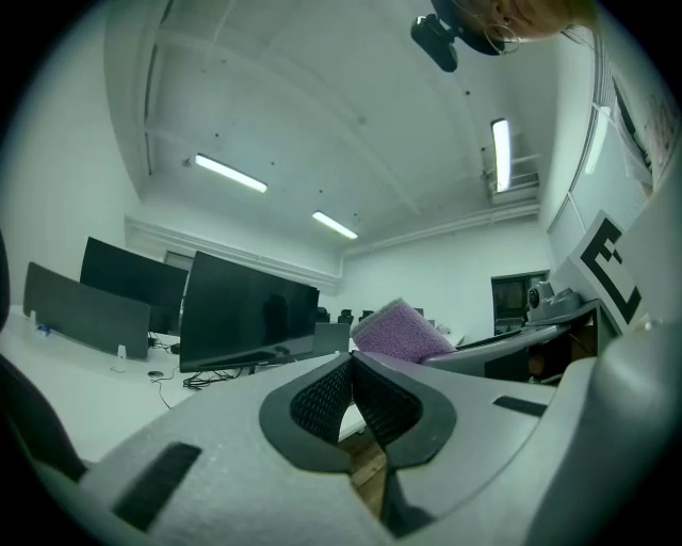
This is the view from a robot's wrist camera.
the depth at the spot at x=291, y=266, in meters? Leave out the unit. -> 3.77
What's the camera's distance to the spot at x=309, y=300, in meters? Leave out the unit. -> 0.81
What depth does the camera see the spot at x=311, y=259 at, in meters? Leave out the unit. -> 4.27
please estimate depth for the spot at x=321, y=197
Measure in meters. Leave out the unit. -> 3.27
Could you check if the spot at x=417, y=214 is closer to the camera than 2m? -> No
